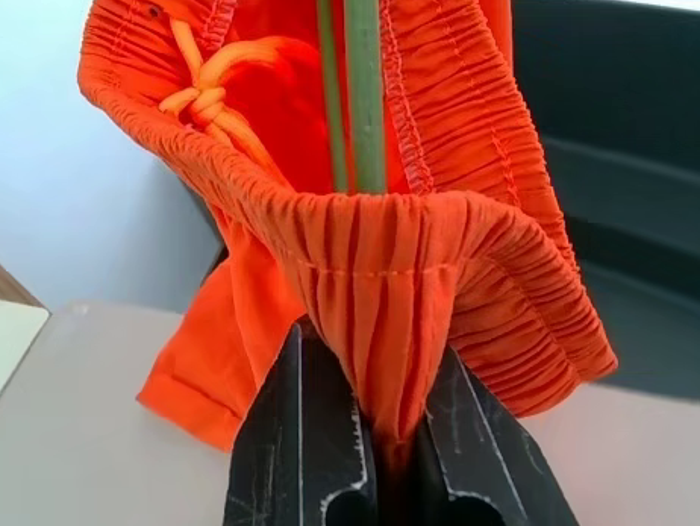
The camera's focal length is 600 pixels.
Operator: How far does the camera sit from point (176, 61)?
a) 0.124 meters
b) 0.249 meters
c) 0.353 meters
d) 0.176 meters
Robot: a
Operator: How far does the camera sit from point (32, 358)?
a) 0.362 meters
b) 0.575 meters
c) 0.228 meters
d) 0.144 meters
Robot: a
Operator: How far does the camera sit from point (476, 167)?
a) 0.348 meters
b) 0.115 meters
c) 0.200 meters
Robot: b
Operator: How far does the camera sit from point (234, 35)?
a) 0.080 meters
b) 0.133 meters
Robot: b
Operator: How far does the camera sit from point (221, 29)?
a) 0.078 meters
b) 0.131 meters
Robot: b
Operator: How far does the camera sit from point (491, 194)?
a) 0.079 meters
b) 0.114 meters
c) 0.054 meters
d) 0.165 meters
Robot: b
